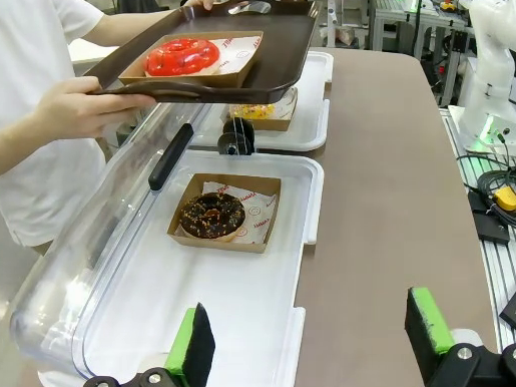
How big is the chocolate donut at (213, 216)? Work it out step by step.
True span ≈ 9.4 cm
Opposite edges: (180, 213), (244, 219)
Span in pixels = sqrt((244 - 180)^2 + (219 - 213)^2) = 64 px
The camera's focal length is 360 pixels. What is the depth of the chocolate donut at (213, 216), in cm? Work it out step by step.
Distance = focal length * true span / span in pixels = 360 * 9.4 / 64 = 52.9 cm
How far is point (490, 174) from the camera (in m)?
0.79
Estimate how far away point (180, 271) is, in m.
0.47
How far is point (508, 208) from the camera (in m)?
0.69
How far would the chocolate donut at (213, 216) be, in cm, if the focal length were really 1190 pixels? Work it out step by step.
Distance = focal length * true span / span in pixels = 1190 * 9.4 / 64 = 174.8 cm
